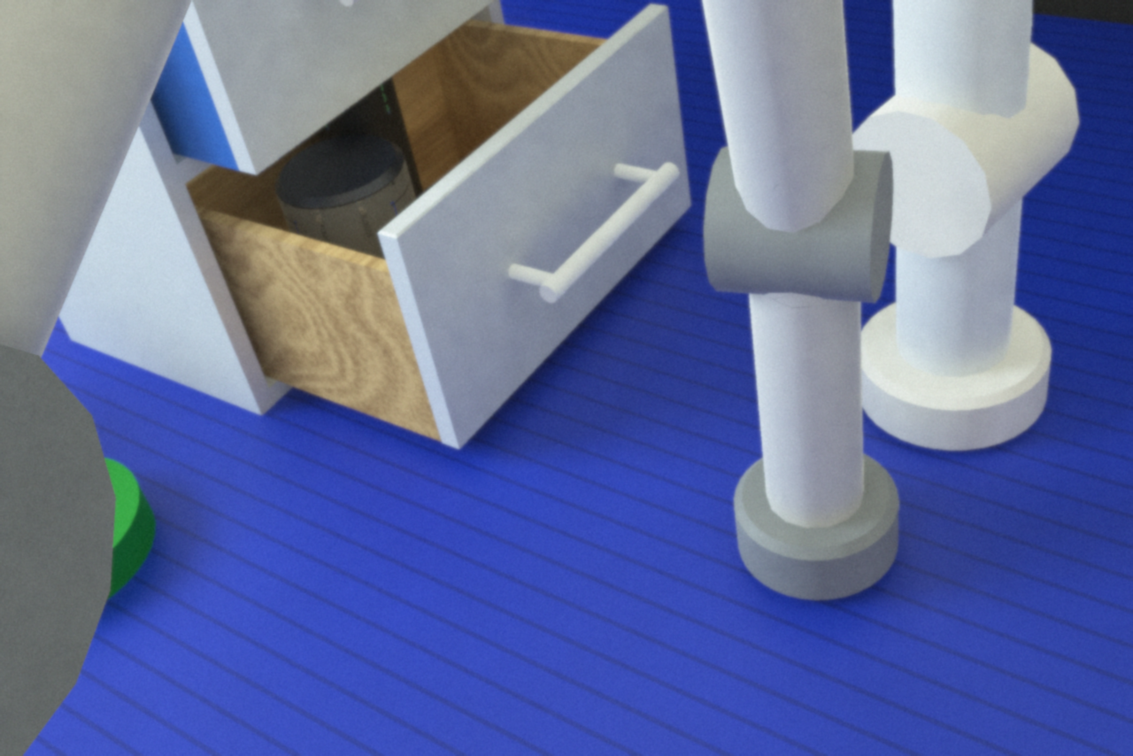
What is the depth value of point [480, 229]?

Seen from the camera, point [480, 229] lies at a depth of 0.644 meters.

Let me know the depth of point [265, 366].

Point [265, 366] is at a depth of 0.752 meters.

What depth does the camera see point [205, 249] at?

From where the picture was taken, point [205, 249] is about 0.682 meters away.

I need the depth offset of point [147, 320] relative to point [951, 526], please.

The camera's distance to point [147, 320] is greater than its distance to point [951, 526] by 0.158 meters.

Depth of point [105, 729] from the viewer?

Point [105, 729] is at a depth of 0.591 meters.

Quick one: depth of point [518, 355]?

Point [518, 355] lies at roughly 0.702 meters from the camera.

